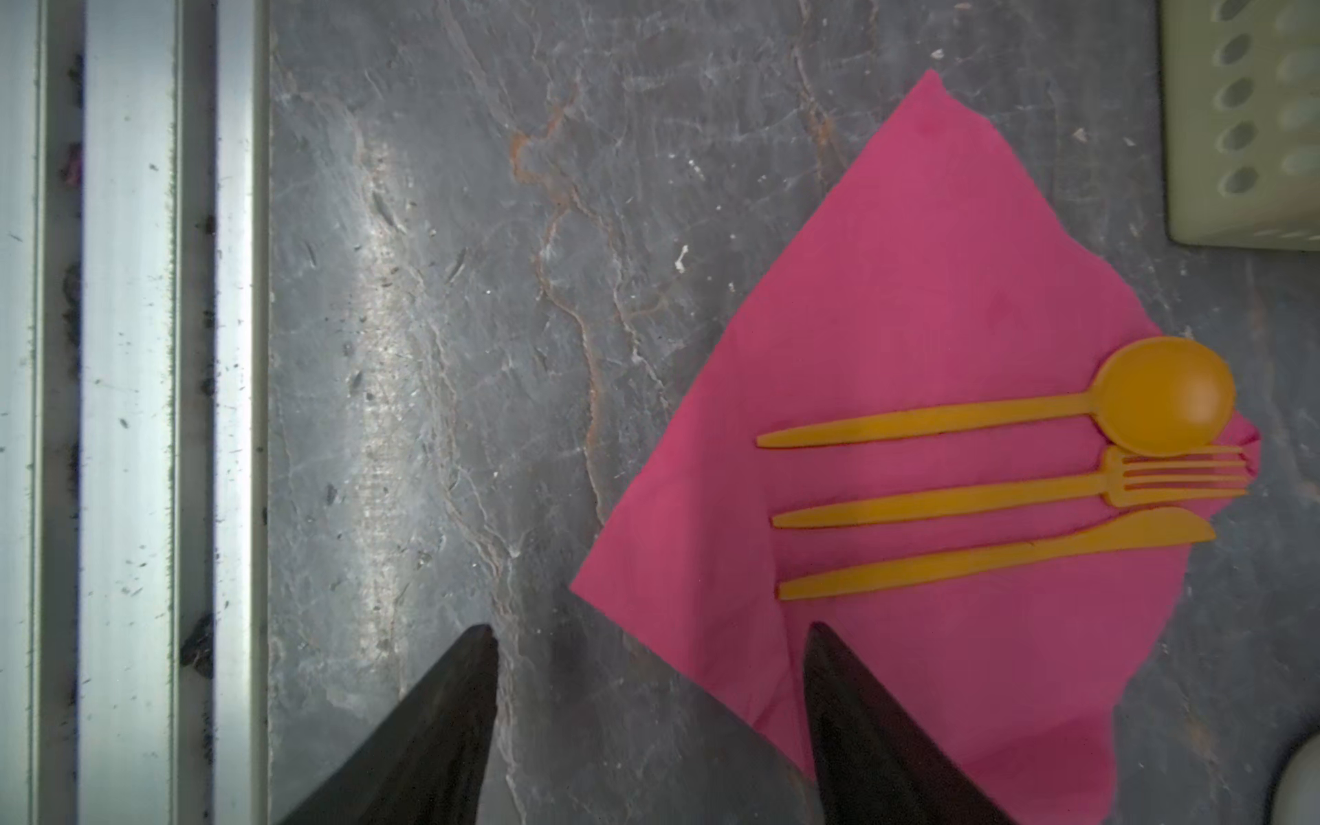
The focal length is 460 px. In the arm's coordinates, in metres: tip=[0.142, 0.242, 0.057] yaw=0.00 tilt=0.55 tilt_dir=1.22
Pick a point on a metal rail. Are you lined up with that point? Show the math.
Metal rail: pixel (128, 357)
Spot straight below the gripper: (611, 579)
Offset right in the image ≈ -0.126 m
Offset up in the image ≈ 0.060 m
Image right, in the arm's axes = (cos(yaw), sin(yaw)) = (cos(0.00), sin(0.00)) = (1.000, 0.000)
Image up, in the arm's axes = (-sin(yaw), cos(yaw)) = (0.000, 1.000)
Move = offset right · image right + offset up · image up = -0.126 · (1.000, 0.000) + 0.060 · (0.000, 1.000) = (-0.126, 0.060) m
Target = tip + move = (0.142, 0.242) + (-0.126, 0.060) = (0.016, 0.302) m
Length of the move = √((-0.126)² + 0.060²) = 0.140 m
Lined up (within 0.02 m)? 0.140 ≥ 0.02, so no
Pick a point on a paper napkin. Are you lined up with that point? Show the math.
Paper napkin: pixel (892, 343)
Spot straight below the gripper: (611, 579)
Offset right in the image ≈ 0.095 m
Offset up in the image ≈ 0.069 m
Image right, in the arm's axes = (cos(yaw), sin(yaw)) = (cos(0.00), sin(0.00)) = (1.000, 0.000)
Image up, in the arm's axes = (-sin(yaw), cos(yaw)) = (0.000, 1.000)
Move = offset right · image right + offset up · image up = 0.095 · (1.000, 0.000) + 0.069 · (0.000, 1.000) = (0.095, 0.069) m
Target = tip + move = (0.142, 0.242) + (0.095, 0.069) = (0.237, 0.311) m
Length of the move = √(0.095² + 0.069²) = 0.117 m
Lined up (within 0.02 m)? 0.117 ≥ 0.02, so no
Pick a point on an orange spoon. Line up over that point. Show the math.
Orange spoon: pixel (1165, 397)
Spot straight below the gripper: (611, 579)
Offset right in the image ≈ 0.198 m
Offset up in the image ≈ 0.052 m
Image right, in the arm's axes = (cos(yaw), sin(yaw)) = (cos(0.00), sin(0.00)) = (1.000, 0.000)
Image up, in the arm's axes = (-sin(yaw), cos(yaw)) = (0.000, 1.000)
Move = offset right · image right + offset up · image up = 0.198 · (1.000, 0.000) + 0.052 · (0.000, 1.000) = (0.198, 0.052) m
Target = tip + move = (0.142, 0.242) + (0.198, 0.052) = (0.340, 0.294) m
Length of the move = √(0.198² + 0.052²) = 0.205 m
Lined up before the move (within 0.02 m)? 0.205 ≥ 0.02, so no
